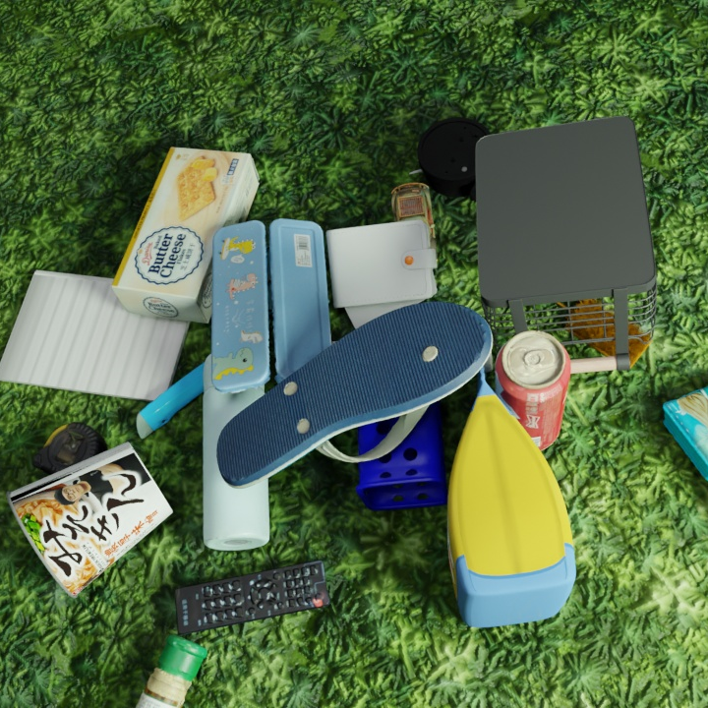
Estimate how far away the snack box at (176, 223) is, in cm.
104.5
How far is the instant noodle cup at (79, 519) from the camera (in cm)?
90.1
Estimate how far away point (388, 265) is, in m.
0.977
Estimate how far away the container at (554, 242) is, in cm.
92.3
